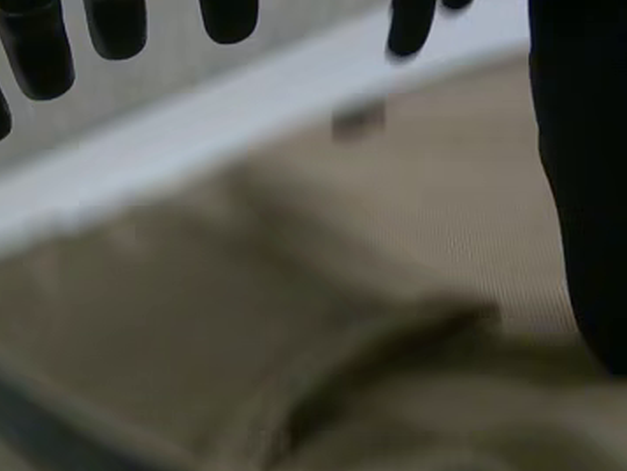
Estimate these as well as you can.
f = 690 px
1. What distance separates the spot at column 16, row 130 from the camera? Answer in millimetres.
617
2. the camera and the spot at column 67, row 195 less than 1000 mm apart?
Yes
3. Looking at this photo, is the spot at column 243, row 116 or the spot at column 341, row 37 farther from where the picture was taken?
spot at column 341, row 37
4. What's the z-distance of the spot at column 225, row 134 from the camera? Answer in millimetres.
638
5. I'd like to know the distance between the spot at column 67, row 195 and the spot at column 16, row 130. Answer in millimetres.
103
6. I want to know how far the spot at column 129, row 86 is from the camera. Answer in millimetres.
681
7. What's the depth to the spot at column 255, row 108? Answer in millimetres.
676
